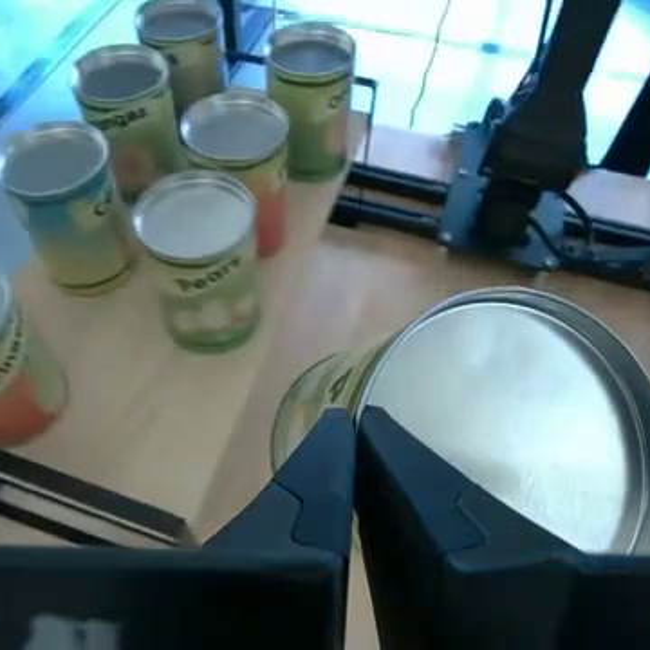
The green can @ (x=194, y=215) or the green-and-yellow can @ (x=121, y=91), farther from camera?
The green-and-yellow can.

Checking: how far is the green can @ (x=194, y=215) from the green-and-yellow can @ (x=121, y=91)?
~14.2 cm.

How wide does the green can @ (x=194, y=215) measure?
~6.0 cm.

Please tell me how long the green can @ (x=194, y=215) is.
~11.2 cm.

